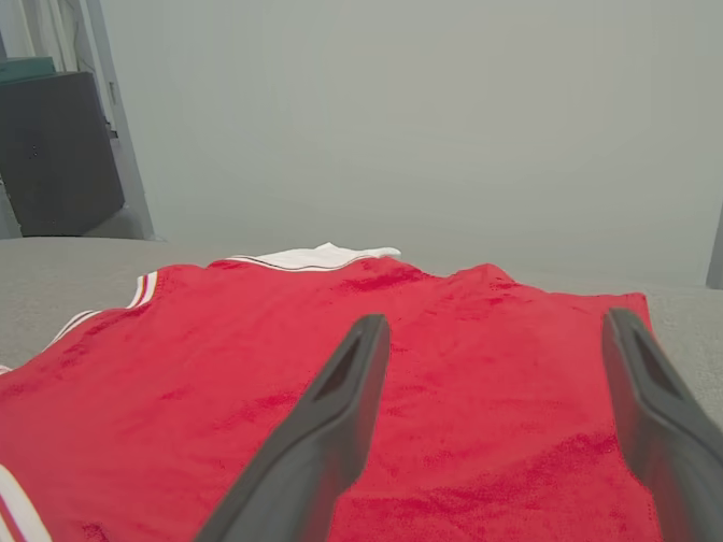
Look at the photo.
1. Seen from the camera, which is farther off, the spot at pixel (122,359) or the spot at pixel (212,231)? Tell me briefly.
The spot at pixel (212,231) is the more distant one.
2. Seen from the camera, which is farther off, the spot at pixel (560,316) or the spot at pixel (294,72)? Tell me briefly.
The spot at pixel (294,72) is the more distant one.
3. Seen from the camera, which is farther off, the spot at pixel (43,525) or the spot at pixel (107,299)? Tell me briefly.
The spot at pixel (107,299) is the more distant one.
